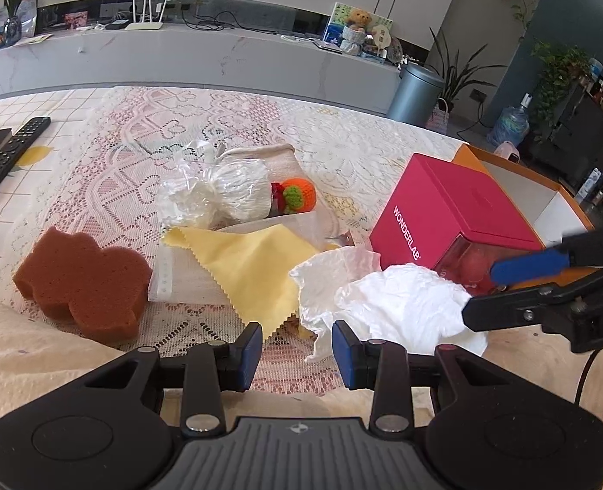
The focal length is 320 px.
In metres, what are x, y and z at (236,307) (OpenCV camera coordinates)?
(-0.046, 0.044, 0.223)

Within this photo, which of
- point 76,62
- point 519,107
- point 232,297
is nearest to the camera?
point 232,297

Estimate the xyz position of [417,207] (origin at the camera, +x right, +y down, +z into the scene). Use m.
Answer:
(0.106, -0.035, 0.284)

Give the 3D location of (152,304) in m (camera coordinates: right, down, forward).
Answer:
(-0.122, 0.048, 0.243)

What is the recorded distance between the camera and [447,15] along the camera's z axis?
1.59m

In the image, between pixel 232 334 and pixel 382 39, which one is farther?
pixel 382 39

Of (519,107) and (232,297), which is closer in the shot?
(232,297)

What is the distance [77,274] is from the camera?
0.20 meters

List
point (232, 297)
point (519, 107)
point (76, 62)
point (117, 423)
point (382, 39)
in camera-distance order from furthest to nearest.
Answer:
point (519, 107), point (382, 39), point (76, 62), point (232, 297), point (117, 423)

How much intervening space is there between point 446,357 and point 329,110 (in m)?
0.61

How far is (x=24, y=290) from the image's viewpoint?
0.19 meters

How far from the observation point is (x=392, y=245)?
32.4 centimetres

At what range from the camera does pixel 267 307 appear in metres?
0.23

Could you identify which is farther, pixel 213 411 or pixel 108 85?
pixel 108 85

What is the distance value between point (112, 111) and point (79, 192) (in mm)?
203

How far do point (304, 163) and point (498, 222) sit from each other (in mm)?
277

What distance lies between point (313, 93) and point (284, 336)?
68.66 inches

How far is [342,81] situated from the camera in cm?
169.0

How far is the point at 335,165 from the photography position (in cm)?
46.1

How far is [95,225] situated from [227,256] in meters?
0.15

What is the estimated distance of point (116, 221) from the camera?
0.29 m

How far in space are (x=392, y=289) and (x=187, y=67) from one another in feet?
5.61

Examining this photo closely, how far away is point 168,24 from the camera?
4.429 ft
